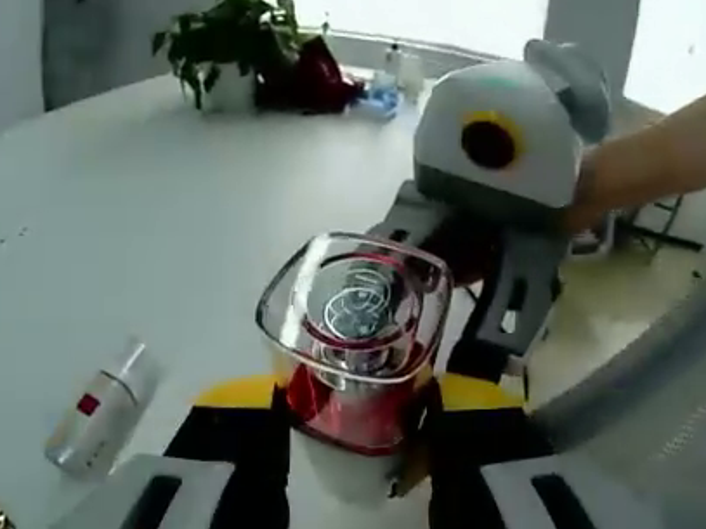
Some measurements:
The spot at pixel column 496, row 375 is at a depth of 5 inches.
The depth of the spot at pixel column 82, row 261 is 13 inches.
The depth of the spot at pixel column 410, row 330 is 3 inches.
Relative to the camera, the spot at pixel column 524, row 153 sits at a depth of 5 inches.
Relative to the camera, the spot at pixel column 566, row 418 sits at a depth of 9 inches.
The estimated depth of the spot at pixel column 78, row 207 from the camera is 16 inches.
